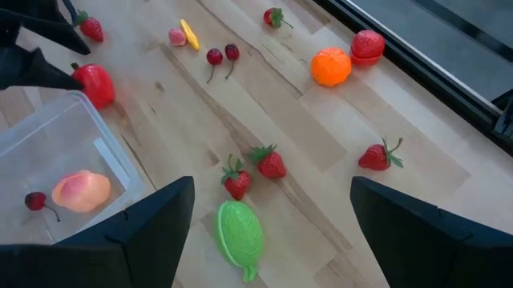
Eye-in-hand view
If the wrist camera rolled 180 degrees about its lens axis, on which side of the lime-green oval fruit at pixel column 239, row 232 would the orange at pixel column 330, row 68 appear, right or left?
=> left
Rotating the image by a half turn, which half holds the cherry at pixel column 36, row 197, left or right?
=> right
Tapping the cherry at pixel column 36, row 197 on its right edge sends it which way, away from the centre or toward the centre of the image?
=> away from the centre
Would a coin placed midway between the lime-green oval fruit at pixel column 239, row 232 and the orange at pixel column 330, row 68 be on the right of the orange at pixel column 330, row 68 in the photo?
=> no
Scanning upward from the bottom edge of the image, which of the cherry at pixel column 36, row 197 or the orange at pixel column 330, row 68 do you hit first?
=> the cherry
